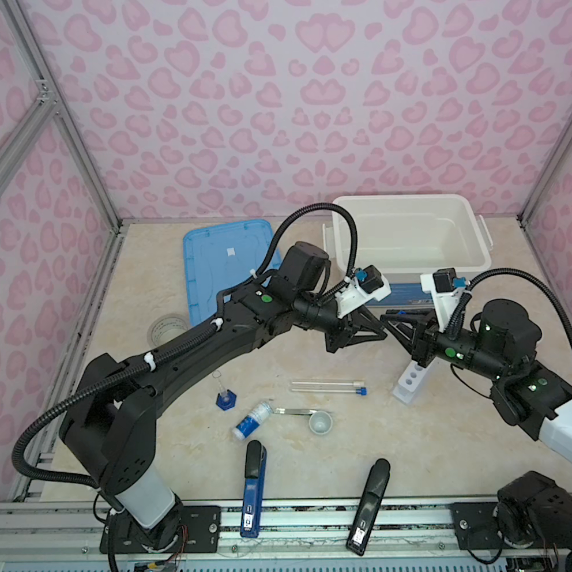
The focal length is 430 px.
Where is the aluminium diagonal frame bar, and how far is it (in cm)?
(29, 132), 84.0 cm
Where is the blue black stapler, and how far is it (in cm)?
(255, 471), 76.7 cm
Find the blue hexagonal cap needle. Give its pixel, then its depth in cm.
(225, 399), 88.9 cm
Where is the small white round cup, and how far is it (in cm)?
(320, 422), 85.5 cm
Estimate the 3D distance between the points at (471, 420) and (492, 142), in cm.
67.0
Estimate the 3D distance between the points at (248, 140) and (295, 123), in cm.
12.7
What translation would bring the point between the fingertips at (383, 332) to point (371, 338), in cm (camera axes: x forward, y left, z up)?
-1.2, 2.3, -0.7
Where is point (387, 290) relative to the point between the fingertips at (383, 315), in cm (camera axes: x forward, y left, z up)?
-6.4, 0.6, 4.8
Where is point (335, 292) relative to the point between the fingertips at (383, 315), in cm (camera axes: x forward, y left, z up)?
-8.3, 9.0, 4.6
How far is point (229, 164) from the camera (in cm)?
112.5
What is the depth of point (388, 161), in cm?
113.0
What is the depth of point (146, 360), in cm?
46.8
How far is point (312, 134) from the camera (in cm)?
106.6
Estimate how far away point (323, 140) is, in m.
1.073
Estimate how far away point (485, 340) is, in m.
0.596
